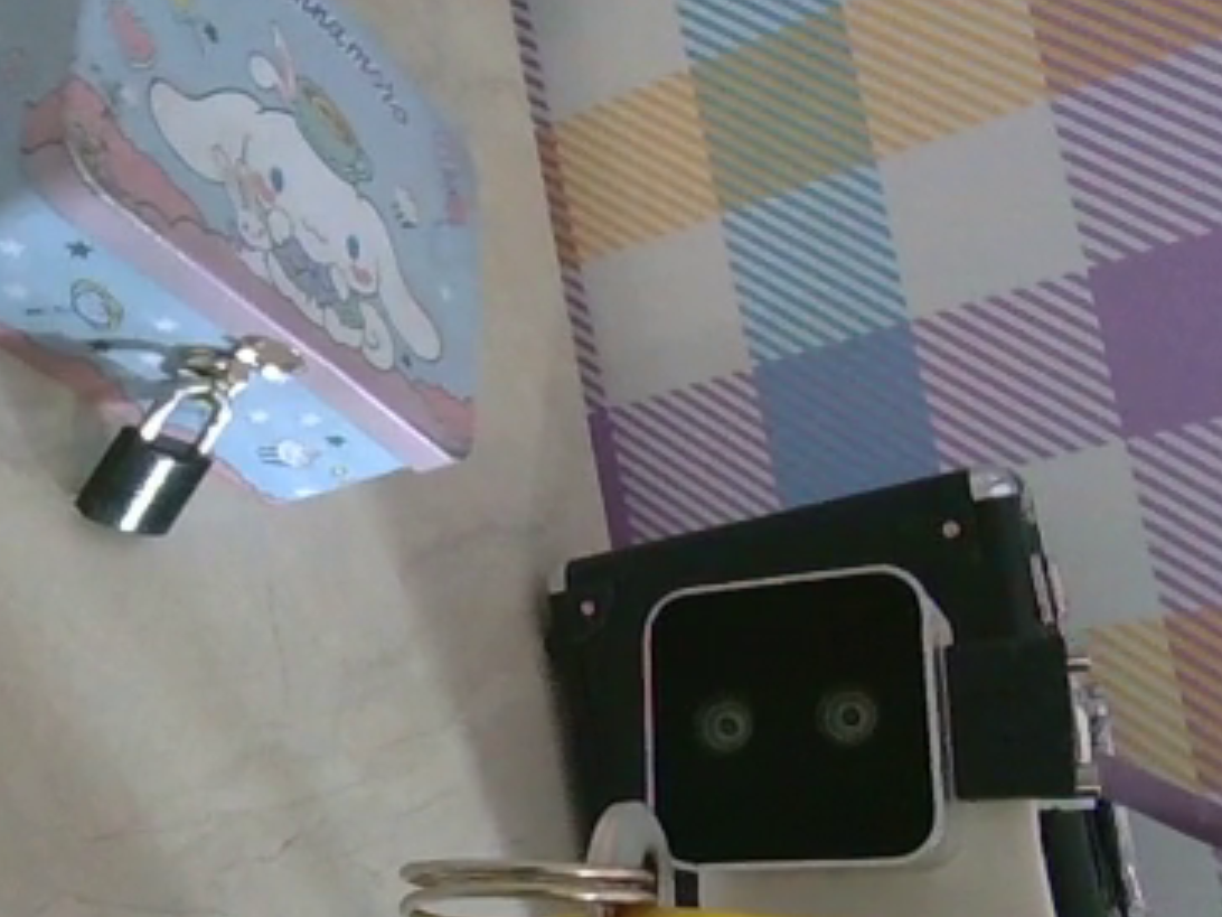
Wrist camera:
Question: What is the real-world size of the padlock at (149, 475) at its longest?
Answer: 5.0 cm

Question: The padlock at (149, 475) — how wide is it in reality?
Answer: 2.5 cm

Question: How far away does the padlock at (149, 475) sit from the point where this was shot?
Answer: 37.1 cm

